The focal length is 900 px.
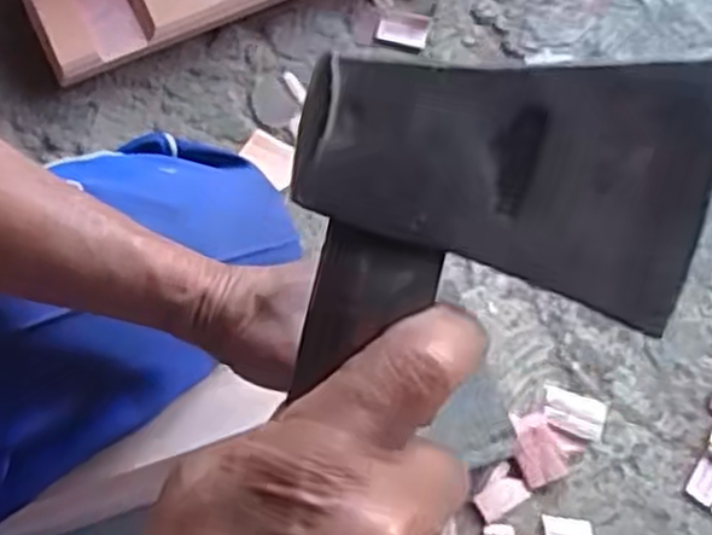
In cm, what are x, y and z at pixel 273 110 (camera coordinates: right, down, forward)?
(-8.1, -14.9, 86.5)

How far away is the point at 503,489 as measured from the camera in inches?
30.66

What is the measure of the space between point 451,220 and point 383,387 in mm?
52

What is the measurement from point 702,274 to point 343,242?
0.702 m

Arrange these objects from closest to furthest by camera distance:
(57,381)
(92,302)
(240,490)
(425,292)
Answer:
(240,490), (425,292), (92,302), (57,381)

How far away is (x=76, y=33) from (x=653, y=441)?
609mm

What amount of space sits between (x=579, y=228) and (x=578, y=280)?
15 millimetres

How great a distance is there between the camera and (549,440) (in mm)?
793

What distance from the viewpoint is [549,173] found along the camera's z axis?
0.269m

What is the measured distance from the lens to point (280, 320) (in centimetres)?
42.1

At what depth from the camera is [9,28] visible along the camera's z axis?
0.849 metres

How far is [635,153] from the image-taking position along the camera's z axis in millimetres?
274

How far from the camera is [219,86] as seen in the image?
2.845 ft

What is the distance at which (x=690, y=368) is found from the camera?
2.801 feet

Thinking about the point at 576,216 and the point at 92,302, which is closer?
the point at 576,216

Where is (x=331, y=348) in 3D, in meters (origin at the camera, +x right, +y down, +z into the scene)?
(-0.008, 0.023, 0.262)

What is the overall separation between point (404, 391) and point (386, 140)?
6.9 cm

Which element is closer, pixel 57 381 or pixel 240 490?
pixel 240 490

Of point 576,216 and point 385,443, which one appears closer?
point 385,443

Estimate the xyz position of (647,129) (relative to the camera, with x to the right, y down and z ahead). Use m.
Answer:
(0.078, -0.038, 0.274)

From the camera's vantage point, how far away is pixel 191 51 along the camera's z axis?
87.7 cm

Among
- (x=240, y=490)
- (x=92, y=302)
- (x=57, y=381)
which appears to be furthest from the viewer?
(x=57, y=381)

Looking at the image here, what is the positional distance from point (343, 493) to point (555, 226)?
0.096 meters
